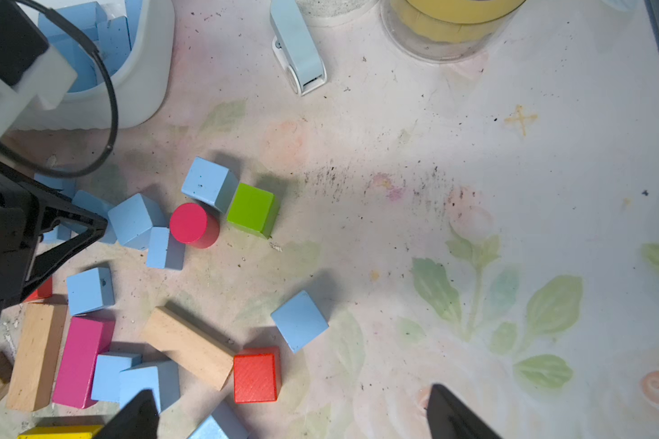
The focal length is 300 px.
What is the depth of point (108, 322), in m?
0.247
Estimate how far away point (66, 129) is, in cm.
29.4
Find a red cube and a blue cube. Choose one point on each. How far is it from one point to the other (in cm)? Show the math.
Red cube: at (255, 363), depth ≈ 21.1 cm
Blue cube: at (300, 322), depth ≈ 21.3 cm
Offset across the image ≈ 4.1 cm
Depth offset = 21.3 − 21.1 = 0.2 cm
Total distance = √(offset across the image² + depth offset²) = √(4.1² + 0.2²) = 4.1 cm
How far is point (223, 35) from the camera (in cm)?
30.0
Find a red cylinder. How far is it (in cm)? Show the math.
Position in the image: (195, 228)
Edges: (186, 243), (203, 208)
Size in pixels = √((203 − 186)² + (243 − 208)²) = 39 px
Actual size ≈ 2.9 cm
Depth = focal length × actual size ÷ size in pixels = 300 × 2.9 ÷ 39 = 22.3 cm
